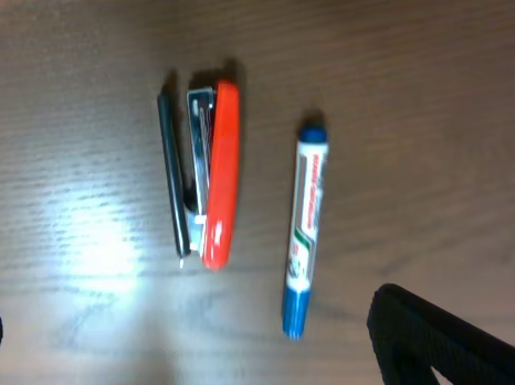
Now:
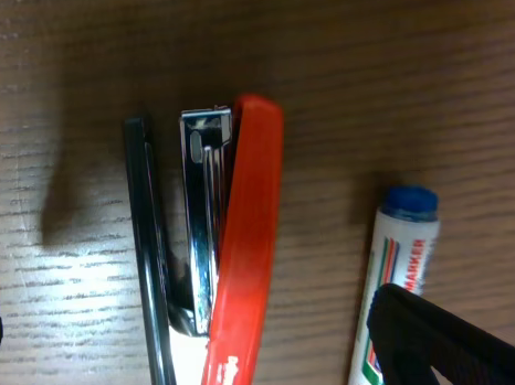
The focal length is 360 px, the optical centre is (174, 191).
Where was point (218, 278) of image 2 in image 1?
[210, 179]
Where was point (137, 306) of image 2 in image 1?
[164, 205]
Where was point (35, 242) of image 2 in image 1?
[105, 169]
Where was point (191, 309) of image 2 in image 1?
[196, 202]
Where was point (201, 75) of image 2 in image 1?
[197, 69]
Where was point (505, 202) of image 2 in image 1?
[371, 134]
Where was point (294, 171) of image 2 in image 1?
[251, 121]
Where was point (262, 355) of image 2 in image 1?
[239, 233]
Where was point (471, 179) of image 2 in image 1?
[351, 122]
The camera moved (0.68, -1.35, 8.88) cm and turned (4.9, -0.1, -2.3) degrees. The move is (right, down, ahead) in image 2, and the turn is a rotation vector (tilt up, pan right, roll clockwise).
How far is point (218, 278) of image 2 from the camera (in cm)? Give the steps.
In image 1: (210, 179)
Lens distortion: small
Without the rotation = (210, 179) rotated by (-4.9, 0.1, 2.3) degrees = (211, 211)
Shift in y = 211 - 278 = -67 px
Pixels from centre = 211 - 191 = 20 px
Depth = (focal length · move down - pixels from centre · move ahead) / shift = (360 · (-1.35) - 20 · 8.88) / (-67) = (-486 - 177.6) / (-67) = -663.6 / (-67) = 9.9 cm
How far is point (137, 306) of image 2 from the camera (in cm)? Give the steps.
In image 1: (164, 205)
Lens distortion: small
Without the rotation = (164, 205) rotated by (-4.9, 0.1, 2.3) degrees = (163, 236)
Shift in y = 236 - 306 = -70 px
Pixels from centre = 236 - 191 = 45 px
Depth = (focal length · move down - pixels from centre · move ahead) / shift = (360 · (-1.35) - 45 · 8.88) / (-70) = (-486 - 399.6) / (-70) = -885.6 / (-70) = 12.7 cm
